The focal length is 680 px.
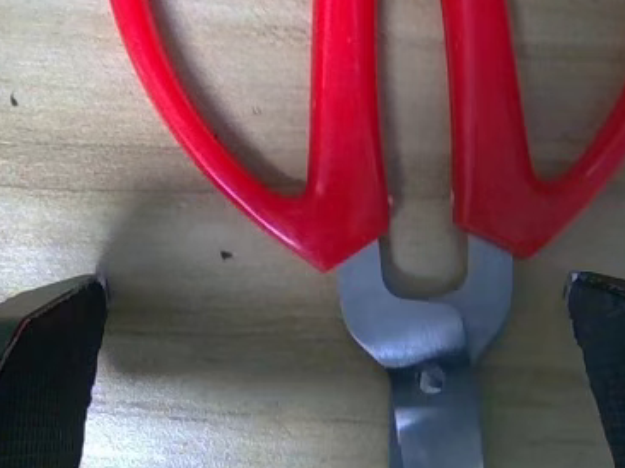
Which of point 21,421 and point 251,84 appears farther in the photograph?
point 251,84

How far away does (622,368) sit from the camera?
88 mm

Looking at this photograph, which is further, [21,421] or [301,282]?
[301,282]

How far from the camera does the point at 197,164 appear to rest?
0.323 feet

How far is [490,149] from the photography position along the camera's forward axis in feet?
0.329

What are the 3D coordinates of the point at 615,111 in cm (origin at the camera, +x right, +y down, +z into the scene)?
(4.6, -1.9, 10.4)

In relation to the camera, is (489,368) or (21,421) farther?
(489,368)

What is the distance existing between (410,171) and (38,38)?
2.46 inches

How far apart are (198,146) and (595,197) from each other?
0.203ft

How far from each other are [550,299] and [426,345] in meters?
0.022

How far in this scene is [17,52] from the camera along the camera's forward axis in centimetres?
10.5

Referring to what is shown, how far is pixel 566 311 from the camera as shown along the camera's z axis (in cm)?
10.7

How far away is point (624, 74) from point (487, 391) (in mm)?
54

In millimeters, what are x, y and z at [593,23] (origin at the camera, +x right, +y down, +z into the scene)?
(44, -33, 107)

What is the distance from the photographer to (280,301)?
0.348 feet

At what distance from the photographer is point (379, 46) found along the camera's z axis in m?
0.105

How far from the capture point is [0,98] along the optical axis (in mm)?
105

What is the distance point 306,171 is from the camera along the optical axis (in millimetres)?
105

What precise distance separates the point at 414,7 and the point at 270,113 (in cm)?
2.8

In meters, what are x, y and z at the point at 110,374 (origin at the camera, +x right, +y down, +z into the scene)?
(-0.032, 0.022, 0.104)

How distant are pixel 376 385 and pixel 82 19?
2.92 inches
